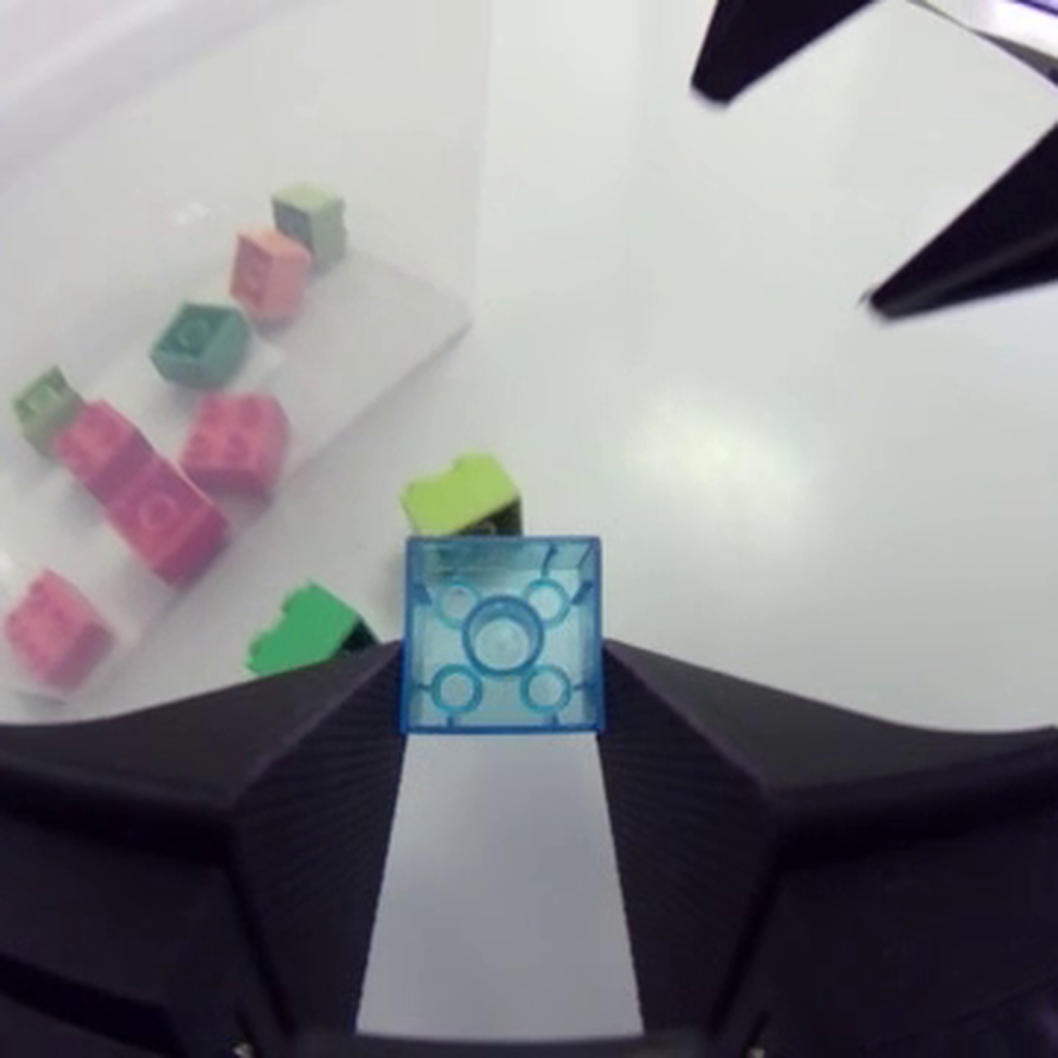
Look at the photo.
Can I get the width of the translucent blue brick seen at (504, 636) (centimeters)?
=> 3.2 cm
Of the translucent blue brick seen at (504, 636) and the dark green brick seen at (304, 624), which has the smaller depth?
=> The translucent blue brick
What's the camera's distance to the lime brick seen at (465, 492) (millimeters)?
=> 196 mm
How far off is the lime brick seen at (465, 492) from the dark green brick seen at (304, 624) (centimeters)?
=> 6.1 cm
